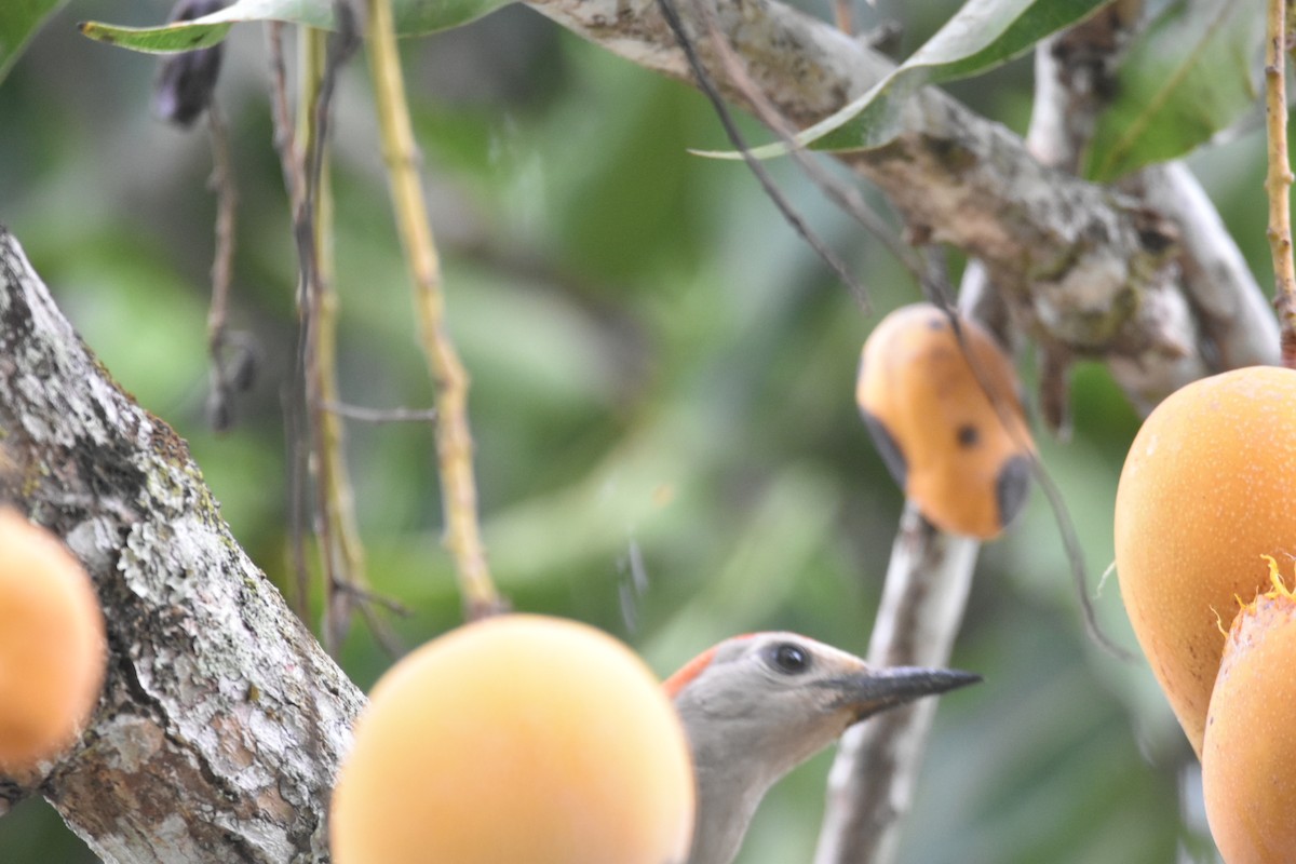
Give me the depth of the mango with dark spot seen at <946, 420>.
1: 588 millimeters
2: 374 millimeters
1
What's the camera's distance to pixel <944, 478>?
1: 1103 millimeters
2: 589 millimeters
2
Depth estimate for pixel <193, 542>, please.
1: 401 millimeters
2: 638 millimeters
1
Say how far the mango with dark spot seen at <946, 420> is from pixel <246, 647>.
1: 240 millimeters
2: 348 millimeters
3: 505 millimeters
1
